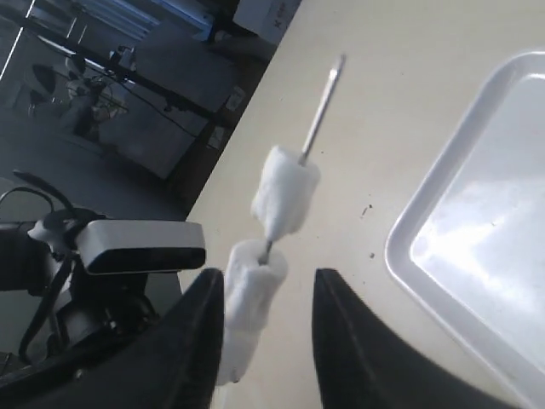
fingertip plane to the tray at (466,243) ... 15cm
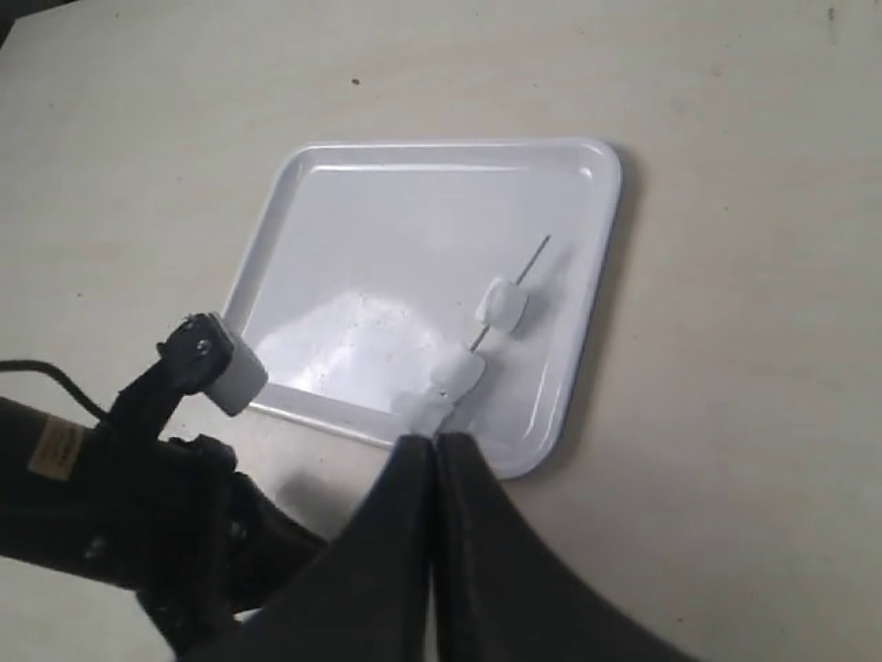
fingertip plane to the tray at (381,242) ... 32cm
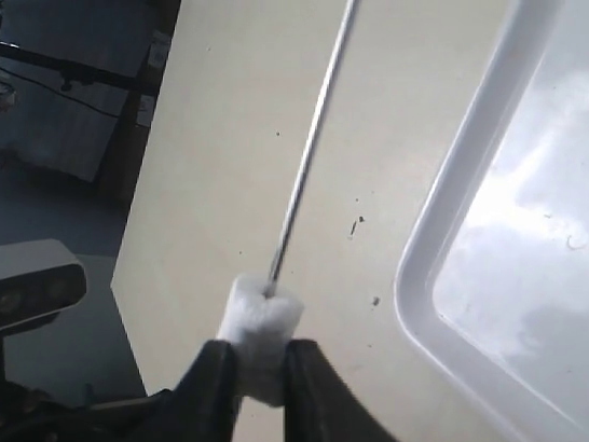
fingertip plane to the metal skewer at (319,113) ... 27cm
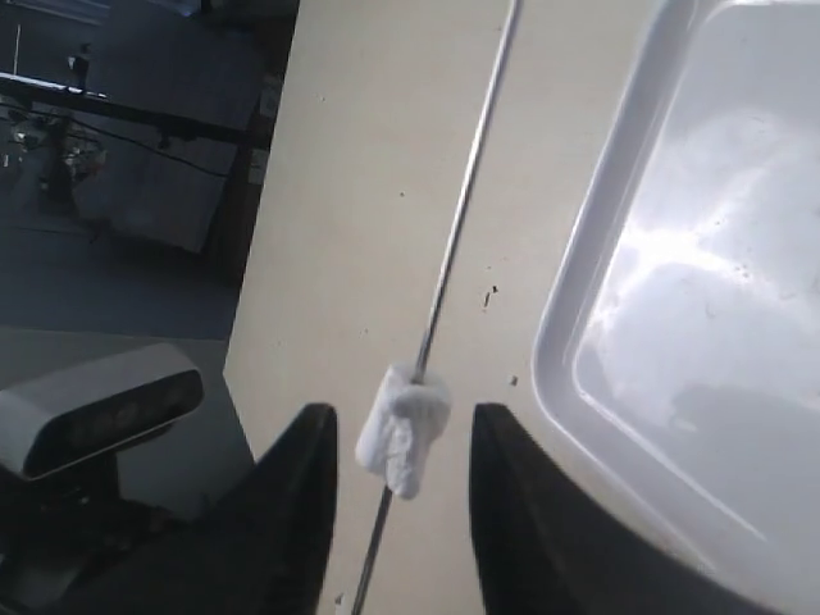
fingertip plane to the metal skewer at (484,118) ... 26cm
